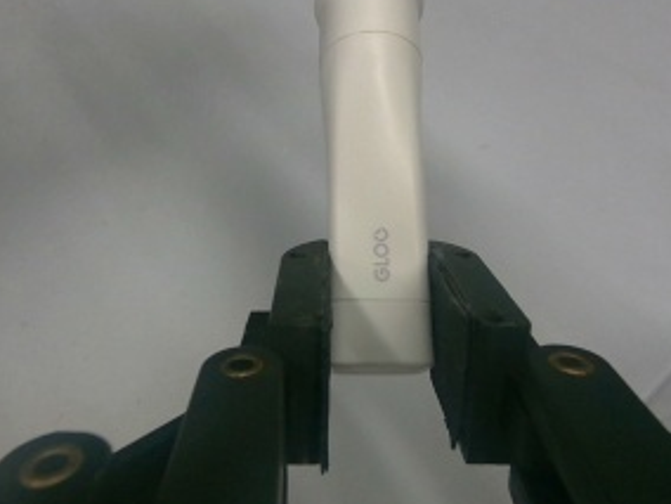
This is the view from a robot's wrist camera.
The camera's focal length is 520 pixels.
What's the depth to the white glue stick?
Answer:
0.090 m
